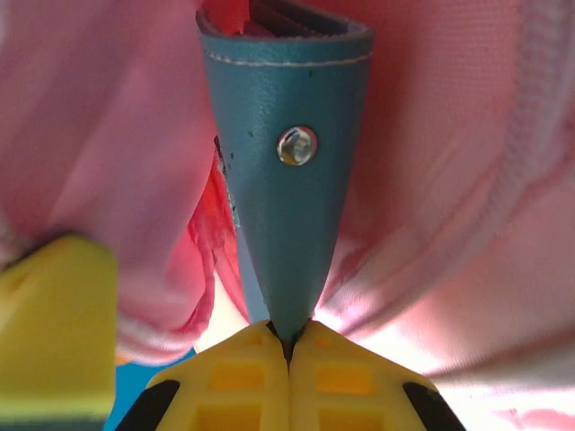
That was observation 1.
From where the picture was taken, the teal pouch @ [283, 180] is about 63 millimeters away.
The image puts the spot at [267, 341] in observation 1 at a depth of 79 millimeters.
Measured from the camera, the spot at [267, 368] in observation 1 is 69 millimeters away.
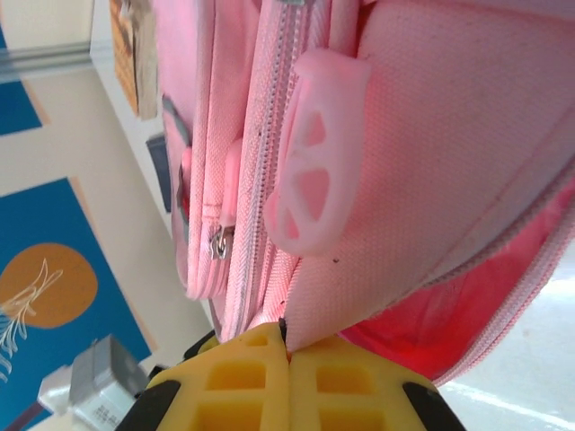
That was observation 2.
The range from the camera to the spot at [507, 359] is 218 millimeters.
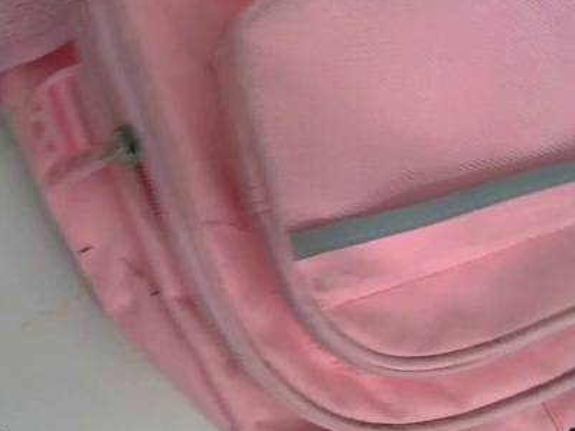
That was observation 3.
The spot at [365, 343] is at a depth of 186 millimeters.
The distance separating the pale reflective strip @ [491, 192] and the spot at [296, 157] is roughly 80 millimeters.
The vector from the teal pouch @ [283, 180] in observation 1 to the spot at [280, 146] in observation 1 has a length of 6 millimeters.
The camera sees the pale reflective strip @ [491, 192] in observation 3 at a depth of 217 millimeters.
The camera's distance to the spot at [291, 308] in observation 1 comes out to 79 millimeters.
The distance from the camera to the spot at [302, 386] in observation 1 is 62 millimeters.
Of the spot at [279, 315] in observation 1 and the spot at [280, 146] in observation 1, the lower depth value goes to the spot at [280, 146] in observation 1.
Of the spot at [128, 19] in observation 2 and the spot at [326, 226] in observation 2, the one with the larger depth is the spot at [128, 19] in observation 2.
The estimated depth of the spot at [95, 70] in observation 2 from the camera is 739 millimeters.
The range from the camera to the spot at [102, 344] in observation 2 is 205 millimeters.
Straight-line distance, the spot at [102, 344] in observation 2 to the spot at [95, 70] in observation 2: 720 millimeters.
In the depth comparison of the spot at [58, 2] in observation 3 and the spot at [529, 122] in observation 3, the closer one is the spot at [58, 2] in observation 3.
